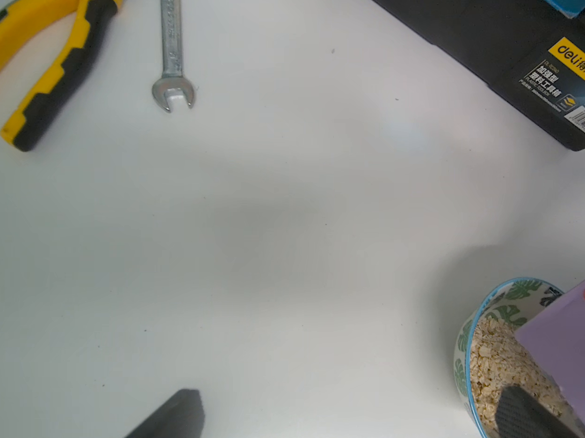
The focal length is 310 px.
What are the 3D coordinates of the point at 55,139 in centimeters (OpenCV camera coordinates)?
(-14.5, -4.6, 22.8)

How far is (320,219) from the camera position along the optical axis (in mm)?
243

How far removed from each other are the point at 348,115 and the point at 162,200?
6.20 inches

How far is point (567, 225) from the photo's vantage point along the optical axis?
0.927 feet

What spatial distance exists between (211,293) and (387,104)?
209 millimetres

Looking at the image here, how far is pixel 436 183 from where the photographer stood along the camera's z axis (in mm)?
268

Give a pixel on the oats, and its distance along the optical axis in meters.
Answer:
[500,370], 0.206 meters

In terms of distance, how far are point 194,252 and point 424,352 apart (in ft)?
0.603

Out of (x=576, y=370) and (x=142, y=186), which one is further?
(x=142, y=186)

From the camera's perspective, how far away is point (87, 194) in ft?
0.732

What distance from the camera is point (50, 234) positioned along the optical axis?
0.215 meters

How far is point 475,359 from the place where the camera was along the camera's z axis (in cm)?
21.1

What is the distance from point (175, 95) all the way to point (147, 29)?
0.178 feet

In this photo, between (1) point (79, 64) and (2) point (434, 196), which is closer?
(1) point (79, 64)

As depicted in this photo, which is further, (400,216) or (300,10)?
(300,10)

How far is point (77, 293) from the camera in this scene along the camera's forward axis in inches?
8.23

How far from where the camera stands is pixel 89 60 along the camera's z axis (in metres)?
0.235

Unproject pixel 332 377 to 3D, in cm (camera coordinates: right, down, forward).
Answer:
(2.9, 10.4, 21.7)

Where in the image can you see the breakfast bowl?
(475, 317)

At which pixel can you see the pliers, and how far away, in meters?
(14, 32), 0.227 meters
